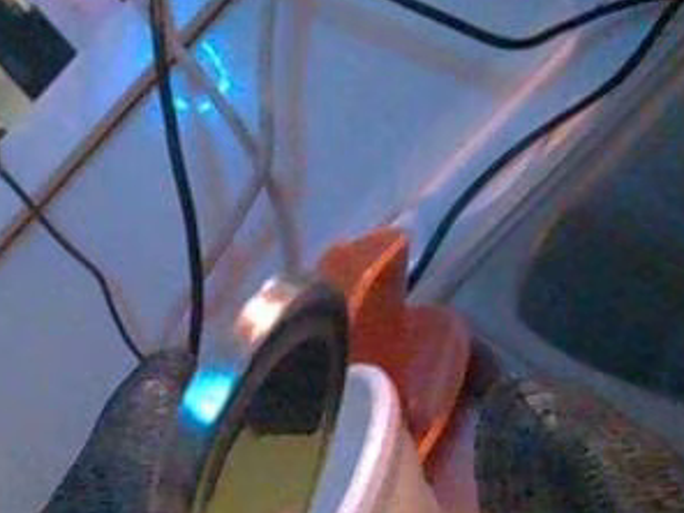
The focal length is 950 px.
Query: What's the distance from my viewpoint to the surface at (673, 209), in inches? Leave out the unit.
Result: 18.6
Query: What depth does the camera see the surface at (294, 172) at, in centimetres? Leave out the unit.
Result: 55.4
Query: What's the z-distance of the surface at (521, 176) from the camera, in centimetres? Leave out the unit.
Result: 54.5
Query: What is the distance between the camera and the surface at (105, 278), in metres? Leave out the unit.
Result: 0.540
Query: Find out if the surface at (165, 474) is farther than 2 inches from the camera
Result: Yes.
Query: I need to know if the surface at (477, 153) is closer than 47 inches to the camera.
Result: Yes.
